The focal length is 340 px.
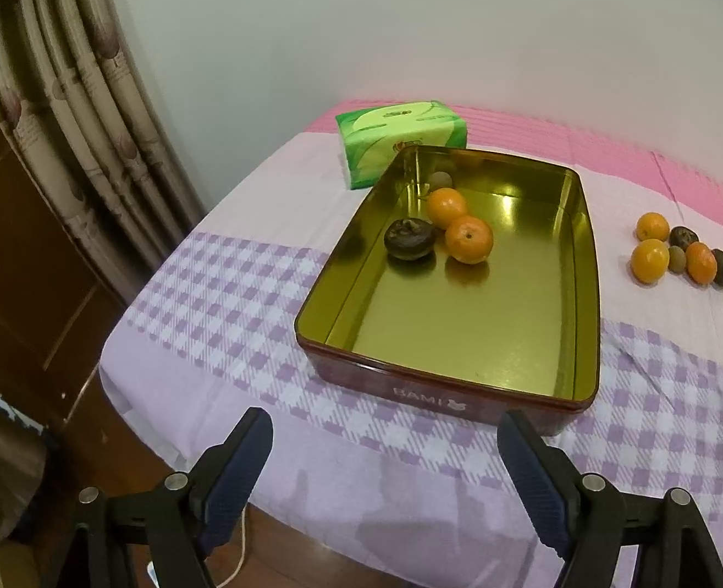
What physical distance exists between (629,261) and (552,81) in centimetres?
34.1

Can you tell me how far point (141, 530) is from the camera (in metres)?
0.05

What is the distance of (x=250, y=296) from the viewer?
29.0cm

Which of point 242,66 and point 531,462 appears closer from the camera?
point 531,462

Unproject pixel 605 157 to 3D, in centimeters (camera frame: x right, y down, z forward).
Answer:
(33.7, -20.3, 35.8)

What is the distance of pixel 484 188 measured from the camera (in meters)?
0.32

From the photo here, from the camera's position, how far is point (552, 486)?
0.06m

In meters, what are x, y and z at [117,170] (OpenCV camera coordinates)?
(-0.731, -0.382, 0.768)

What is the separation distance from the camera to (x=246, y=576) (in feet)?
1.70

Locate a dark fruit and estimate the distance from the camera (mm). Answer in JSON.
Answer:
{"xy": [408, 238], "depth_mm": 266}

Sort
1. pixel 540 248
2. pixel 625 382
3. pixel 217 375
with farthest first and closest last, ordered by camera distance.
pixel 540 248, pixel 217 375, pixel 625 382

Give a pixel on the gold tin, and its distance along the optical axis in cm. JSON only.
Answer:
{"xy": [585, 300], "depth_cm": 19.7}

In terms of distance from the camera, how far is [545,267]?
0.832ft

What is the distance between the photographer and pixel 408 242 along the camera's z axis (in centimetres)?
26.6

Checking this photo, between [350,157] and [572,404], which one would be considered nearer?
[572,404]

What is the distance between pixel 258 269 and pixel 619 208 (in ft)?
1.28

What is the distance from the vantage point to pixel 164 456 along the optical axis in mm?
332

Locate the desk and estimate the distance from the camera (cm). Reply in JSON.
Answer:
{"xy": [250, 300], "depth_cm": 28.6}

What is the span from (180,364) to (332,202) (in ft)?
0.74

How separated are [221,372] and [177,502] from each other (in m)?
0.20
